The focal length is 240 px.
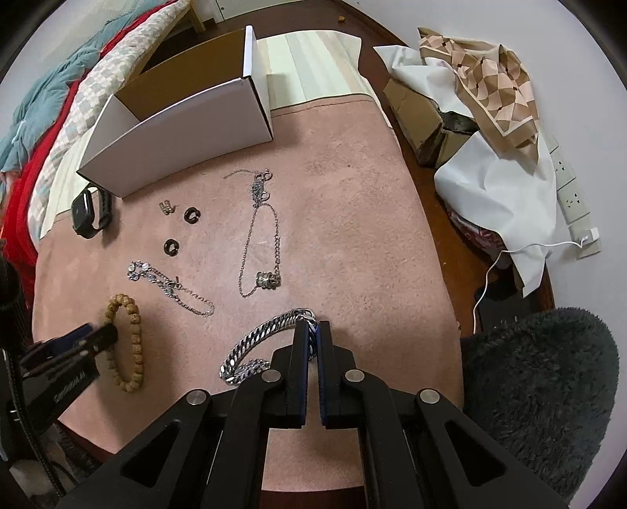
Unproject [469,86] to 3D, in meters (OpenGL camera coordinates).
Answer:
(0.435, 0.496, -0.417)

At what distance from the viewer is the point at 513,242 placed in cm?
37.4

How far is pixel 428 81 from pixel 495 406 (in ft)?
2.252

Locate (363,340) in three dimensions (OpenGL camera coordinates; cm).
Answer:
(3.2, -4.6, -14.3)

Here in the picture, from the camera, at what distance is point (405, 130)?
56.6 centimetres

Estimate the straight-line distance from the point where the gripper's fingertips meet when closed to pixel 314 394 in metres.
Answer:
0.045

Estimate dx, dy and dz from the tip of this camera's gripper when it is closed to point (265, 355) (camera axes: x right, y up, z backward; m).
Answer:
(-0.031, -0.021, -0.017)

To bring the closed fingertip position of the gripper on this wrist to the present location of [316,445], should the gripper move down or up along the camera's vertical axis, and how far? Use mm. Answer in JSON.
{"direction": "down", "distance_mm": 84}

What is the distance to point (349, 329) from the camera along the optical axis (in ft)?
0.476

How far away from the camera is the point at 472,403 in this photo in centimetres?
12.5

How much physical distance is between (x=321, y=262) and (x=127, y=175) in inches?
7.61

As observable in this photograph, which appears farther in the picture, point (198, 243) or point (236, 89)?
point (198, 243)

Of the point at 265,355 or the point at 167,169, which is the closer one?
the point at 265,355

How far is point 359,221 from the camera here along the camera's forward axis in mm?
158

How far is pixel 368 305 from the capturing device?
147 millimetres

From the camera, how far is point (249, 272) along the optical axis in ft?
0.521

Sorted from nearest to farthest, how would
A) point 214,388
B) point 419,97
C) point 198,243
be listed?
point 214,388 < point 198,243 < point 419,97

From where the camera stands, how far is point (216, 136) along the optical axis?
0.159 m

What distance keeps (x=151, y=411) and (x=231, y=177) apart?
21.0cm

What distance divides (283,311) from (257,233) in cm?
5.7

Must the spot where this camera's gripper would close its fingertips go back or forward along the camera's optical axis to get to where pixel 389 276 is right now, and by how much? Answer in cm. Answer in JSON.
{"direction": "forward", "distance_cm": 2.0}

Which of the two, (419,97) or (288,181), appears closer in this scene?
(288,181)

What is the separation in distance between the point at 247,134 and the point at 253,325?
0.475 ft

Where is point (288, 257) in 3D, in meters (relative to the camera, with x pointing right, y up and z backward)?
(-0.015, 0.006, -0.158)

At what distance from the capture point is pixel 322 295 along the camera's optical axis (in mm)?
151

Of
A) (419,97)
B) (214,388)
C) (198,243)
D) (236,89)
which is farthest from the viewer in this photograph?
(419,97)

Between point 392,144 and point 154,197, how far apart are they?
8.41 inches
